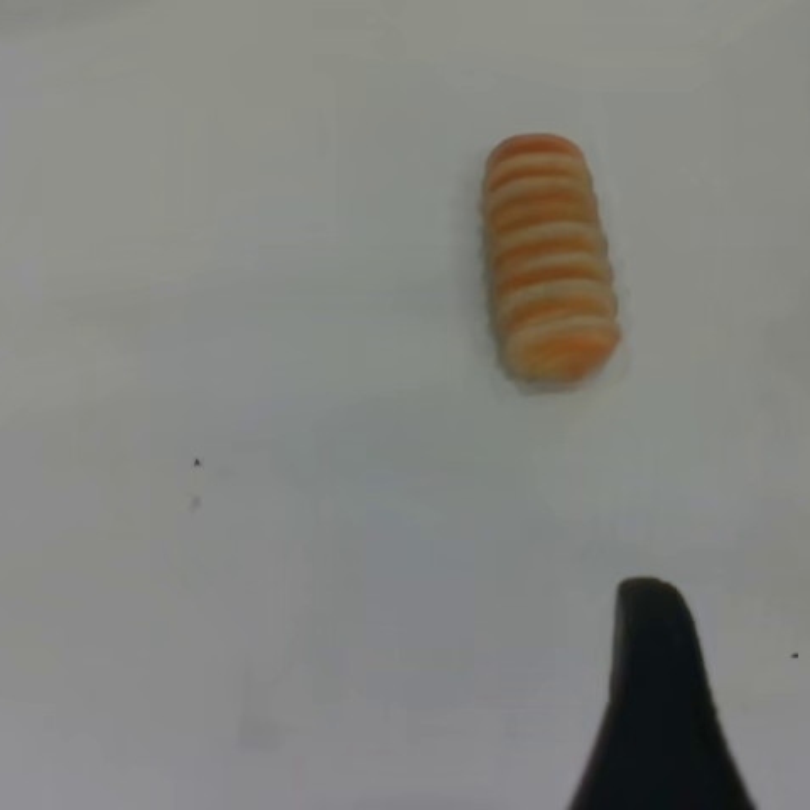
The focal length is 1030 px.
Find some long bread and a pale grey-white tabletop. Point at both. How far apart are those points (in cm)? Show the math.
Long bread: pixel (550, 257), depth ≈ 52.3 cm
Pale grey-white tabletop: pixel (238, 507), depth ≈ 49.9 cm
Difference across the image ≈ 19.6 cm
Depth difference = 52.3 - 49.9 = 2.4 cm
Total distance = √(difference across the image² + depth difference²) = √(19.6² + 2.4²) = 19.7 cm
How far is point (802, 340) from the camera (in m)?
0.557
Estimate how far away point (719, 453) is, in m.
0.525
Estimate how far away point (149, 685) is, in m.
0.461
